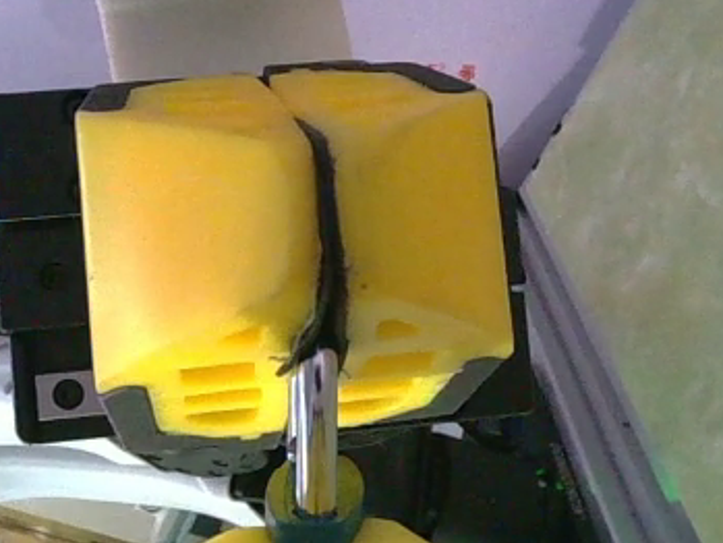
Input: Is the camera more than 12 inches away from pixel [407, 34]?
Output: Yes
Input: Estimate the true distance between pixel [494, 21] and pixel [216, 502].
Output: Roughly 15.9 inches in a straight line.
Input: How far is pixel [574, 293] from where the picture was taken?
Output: Around 19.4 inches.
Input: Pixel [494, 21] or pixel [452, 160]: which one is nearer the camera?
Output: That would be pixel [452, 160].
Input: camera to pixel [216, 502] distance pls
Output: The depth is 14.6 inches.
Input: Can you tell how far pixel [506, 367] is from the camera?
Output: It's 6.1 inches away.
